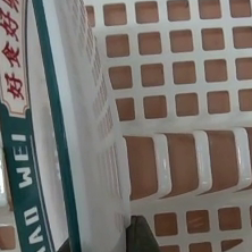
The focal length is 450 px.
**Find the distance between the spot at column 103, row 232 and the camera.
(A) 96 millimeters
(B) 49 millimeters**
A

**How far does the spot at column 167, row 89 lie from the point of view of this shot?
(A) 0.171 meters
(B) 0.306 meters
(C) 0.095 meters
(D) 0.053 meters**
B

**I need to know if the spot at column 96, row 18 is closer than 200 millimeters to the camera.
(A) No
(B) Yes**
A

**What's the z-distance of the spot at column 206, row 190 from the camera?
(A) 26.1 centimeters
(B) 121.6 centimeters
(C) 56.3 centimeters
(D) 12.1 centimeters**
A

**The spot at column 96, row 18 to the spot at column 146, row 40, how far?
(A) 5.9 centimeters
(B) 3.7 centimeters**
B

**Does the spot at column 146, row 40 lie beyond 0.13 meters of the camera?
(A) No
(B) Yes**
B

